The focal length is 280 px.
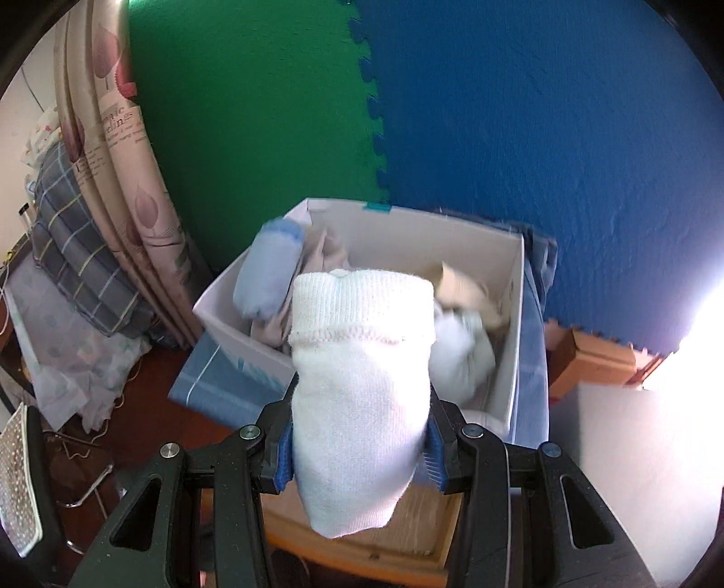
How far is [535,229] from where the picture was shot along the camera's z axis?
17.41 inches

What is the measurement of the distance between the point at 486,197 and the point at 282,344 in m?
0.443

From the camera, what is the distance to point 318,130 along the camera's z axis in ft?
1.520

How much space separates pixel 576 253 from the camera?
1.447 ft

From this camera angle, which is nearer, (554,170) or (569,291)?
(554,170)

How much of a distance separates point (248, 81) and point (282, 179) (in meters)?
0.256

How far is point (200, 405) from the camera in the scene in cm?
29.5

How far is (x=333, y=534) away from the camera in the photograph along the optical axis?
0.077 m

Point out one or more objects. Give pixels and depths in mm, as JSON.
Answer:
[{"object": "white knit rolled underwear", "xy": [360, 389], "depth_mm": 81}]

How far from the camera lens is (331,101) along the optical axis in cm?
40.9

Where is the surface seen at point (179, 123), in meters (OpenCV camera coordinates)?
(-0.476, -0.488, 0.506)

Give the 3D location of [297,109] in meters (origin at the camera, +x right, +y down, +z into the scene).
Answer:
(-0.118, -0.387, 0.437)

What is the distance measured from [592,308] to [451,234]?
1.711 feet

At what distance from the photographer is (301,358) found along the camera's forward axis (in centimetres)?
8.9

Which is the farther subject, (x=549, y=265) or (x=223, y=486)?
(x=549, y=265)

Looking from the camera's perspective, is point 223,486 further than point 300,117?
No

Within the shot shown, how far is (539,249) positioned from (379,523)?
19.52 inches

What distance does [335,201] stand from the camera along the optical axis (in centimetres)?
35.7
